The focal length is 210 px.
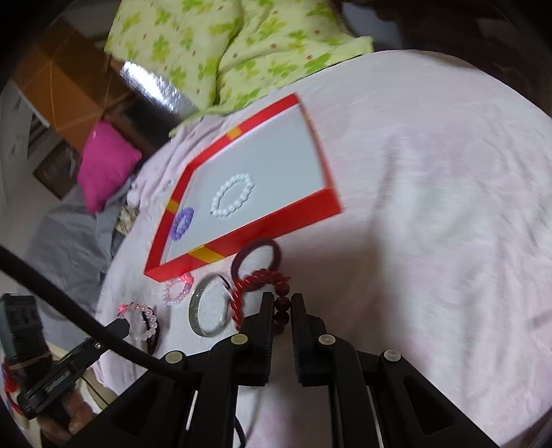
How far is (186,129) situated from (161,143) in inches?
20.60

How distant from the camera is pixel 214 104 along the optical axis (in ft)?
2.49

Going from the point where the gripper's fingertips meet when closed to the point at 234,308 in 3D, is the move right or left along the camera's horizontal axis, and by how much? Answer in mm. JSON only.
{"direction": "left", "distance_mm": 38}

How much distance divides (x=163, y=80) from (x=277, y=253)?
1.11 meters

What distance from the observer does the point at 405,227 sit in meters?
0.13

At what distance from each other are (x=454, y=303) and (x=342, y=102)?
303mm

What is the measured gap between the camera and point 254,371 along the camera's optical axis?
2.67 inches

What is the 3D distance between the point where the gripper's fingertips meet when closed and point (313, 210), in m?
0.07

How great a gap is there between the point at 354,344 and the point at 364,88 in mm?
358

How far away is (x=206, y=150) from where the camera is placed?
379 millimetres

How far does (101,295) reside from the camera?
0.51 metres

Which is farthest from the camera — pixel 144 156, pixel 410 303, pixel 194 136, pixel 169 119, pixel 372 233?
pixel 169 119

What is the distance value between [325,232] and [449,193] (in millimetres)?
107

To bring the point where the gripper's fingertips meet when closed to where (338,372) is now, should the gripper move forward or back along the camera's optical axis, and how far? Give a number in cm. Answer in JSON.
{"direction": "back", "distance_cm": 6.9}

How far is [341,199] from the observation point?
6.75 inches

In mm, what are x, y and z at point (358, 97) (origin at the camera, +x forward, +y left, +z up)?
(249, -119, 220)

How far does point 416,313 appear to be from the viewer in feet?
0.33

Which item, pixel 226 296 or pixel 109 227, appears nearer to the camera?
pixel 226 296

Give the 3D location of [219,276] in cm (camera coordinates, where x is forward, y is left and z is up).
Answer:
(20.4, 6.0, -3.4)

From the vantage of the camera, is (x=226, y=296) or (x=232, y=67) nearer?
(x=226, y=296)

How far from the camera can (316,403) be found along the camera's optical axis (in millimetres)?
103

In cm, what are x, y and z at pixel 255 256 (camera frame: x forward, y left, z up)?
(19.0, 2.2, -1.2)

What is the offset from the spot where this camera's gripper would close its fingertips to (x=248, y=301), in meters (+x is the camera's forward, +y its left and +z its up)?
(0.036, 0.027, -0.011)

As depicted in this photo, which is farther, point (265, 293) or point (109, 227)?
point (109, 227)

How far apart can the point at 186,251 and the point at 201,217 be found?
2.06 inches

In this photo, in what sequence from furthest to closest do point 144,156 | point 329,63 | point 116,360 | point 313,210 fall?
point 144,156 → point 329,63 → point 116,360 → point 313,210

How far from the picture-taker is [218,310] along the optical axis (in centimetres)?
18.3
